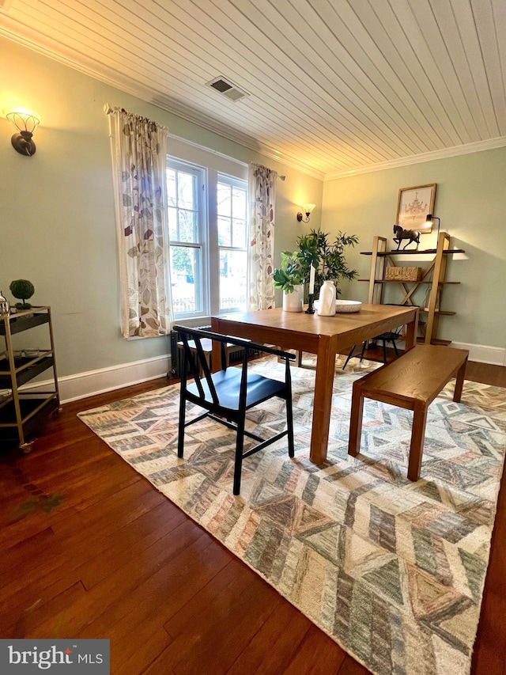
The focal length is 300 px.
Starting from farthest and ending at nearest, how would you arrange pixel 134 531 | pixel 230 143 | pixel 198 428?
pixel 230 143, pixel 198 428, pixel 134 531

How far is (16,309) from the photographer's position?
2.07 m

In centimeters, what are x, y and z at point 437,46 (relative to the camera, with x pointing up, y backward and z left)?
(196, -203, -124)

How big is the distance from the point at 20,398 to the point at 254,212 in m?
3.01

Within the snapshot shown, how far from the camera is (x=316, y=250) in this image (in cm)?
205

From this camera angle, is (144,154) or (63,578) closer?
(63,578)

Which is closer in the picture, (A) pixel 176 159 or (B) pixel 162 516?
(B) pixel 162 516

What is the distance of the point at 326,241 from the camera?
16.1 ft

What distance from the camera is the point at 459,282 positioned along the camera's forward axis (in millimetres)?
3787

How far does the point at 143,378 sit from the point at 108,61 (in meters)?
2.54

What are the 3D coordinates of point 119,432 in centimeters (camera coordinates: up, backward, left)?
(-63, -202, 89)

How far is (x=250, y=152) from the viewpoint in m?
3.63

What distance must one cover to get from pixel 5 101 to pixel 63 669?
2.91m

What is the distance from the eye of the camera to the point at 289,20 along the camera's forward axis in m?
1.83

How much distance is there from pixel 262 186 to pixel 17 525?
3794mm

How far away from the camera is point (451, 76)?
7.67 feet

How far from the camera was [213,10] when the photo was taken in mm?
1764

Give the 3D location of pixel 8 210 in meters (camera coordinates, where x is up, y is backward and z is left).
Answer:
(0.86, -2.05, 1.66)

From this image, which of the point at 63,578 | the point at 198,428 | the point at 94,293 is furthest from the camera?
the point at 94,293

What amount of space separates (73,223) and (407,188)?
13.3 ft

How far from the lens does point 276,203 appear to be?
4105mm

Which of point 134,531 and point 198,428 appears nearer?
point 134,531

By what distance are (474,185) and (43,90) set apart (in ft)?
14.4
